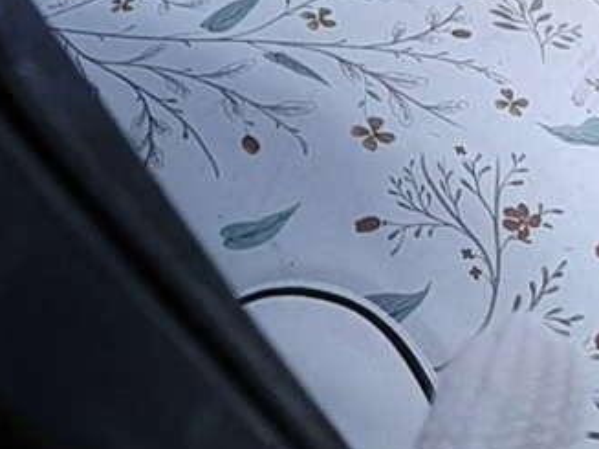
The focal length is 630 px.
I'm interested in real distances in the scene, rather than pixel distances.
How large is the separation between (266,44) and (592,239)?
0.14m

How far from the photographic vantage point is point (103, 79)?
9.06 inches

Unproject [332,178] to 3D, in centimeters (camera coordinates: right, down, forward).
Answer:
(1.1, -1.5, 20.2)

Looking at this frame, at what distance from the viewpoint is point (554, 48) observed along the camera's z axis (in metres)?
0.23

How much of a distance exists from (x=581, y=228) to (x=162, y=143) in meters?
0.14

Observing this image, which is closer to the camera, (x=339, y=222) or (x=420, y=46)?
(x=339, y=222)

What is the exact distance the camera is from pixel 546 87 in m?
0.22

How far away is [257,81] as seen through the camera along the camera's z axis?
22.6cm

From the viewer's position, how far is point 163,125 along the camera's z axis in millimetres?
216

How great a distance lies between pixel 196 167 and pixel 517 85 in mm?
122

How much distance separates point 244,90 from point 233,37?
0.099 feet

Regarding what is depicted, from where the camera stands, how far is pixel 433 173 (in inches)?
7.97

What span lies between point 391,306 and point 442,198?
4.1cm

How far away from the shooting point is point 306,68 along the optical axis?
0.749 ft

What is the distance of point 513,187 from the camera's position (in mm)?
199

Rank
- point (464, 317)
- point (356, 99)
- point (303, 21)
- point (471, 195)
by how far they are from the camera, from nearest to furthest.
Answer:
1. point (464, 317)
2. point (471, 195)
3. point (356, 99)
4. point (303, 21)

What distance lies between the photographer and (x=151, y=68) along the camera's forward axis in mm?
232

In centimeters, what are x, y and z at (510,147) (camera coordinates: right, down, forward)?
(7.3, -2.6, 20.7)

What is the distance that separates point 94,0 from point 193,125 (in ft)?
0.31

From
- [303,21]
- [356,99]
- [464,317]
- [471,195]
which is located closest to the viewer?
[464,317]

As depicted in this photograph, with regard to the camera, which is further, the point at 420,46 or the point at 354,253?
the point at 420,46

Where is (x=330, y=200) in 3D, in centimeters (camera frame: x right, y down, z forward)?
(1.0, -0.7, 19.8)

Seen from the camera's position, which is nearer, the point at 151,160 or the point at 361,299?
the point at 361,299
